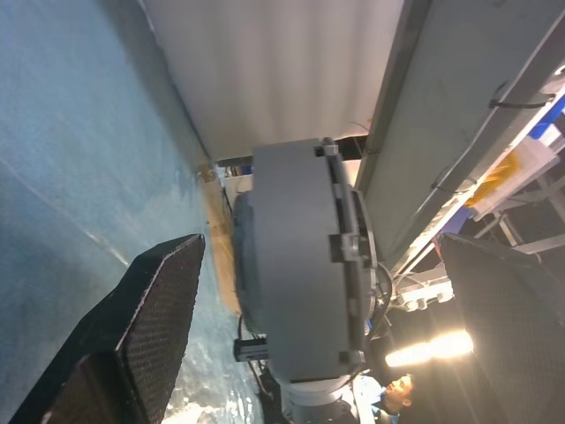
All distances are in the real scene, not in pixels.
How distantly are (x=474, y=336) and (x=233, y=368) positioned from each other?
1.547 feet

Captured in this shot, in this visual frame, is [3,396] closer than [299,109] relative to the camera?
Yes

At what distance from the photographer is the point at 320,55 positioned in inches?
27.88

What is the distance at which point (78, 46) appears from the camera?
0.861 feet

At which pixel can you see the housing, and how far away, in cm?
(296, 265), 10.5 cm

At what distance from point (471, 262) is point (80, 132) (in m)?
0.238

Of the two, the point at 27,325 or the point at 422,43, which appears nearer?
the point at 27,325

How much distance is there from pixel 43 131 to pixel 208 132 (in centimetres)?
72.2

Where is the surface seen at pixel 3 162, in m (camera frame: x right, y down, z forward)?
(-0.120, -0.022, 0.146)

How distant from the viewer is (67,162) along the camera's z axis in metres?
0.199

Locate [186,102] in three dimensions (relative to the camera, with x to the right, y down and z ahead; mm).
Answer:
(-220, -250, 784)

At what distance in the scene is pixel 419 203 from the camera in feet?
2.096

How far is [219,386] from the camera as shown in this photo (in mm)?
398

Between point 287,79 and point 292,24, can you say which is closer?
point 292,24

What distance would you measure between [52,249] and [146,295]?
0.416 ft

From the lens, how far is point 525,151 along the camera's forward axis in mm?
569

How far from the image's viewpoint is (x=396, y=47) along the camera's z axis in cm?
61.5

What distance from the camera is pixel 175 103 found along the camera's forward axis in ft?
2.140
